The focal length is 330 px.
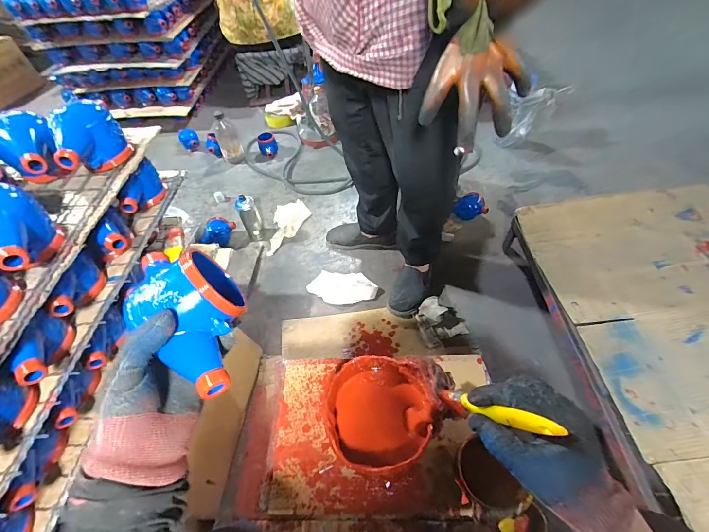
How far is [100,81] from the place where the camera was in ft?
5.42

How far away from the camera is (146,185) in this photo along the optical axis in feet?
1.93

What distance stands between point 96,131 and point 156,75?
1575mm

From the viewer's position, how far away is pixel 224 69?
87.76 inches

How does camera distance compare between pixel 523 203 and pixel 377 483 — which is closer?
pixel 377 483

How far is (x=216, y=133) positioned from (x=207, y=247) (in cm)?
85.7

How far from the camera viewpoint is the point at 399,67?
46.0 cm

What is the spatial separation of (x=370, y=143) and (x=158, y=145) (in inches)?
56.06

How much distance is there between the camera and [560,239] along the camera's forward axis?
957 mm

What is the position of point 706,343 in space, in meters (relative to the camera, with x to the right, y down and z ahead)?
(0.797, 0.175, 0.745)

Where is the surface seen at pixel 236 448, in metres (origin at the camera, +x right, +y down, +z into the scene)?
(-0.282, 0.437, 0.787)

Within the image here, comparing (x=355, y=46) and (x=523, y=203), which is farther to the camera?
(x=523, y=203)

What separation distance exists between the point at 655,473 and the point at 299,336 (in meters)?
0.81

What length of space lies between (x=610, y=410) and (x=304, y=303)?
2.621 feet

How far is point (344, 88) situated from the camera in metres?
0.73

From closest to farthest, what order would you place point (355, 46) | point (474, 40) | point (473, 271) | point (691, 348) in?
point (474, 40), point (355, 46), point (691, 348), point (473, 271)

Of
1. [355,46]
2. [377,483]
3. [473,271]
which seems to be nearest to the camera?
[355,46]

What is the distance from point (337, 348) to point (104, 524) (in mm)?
683

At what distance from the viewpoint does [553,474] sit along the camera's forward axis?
264 millimetres

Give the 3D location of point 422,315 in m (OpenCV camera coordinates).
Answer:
(0.197, 0.144, 0.957)

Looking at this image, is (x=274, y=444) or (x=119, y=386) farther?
(x=274, y=444)

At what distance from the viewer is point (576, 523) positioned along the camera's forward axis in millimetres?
259

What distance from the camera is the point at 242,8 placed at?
153.4cm
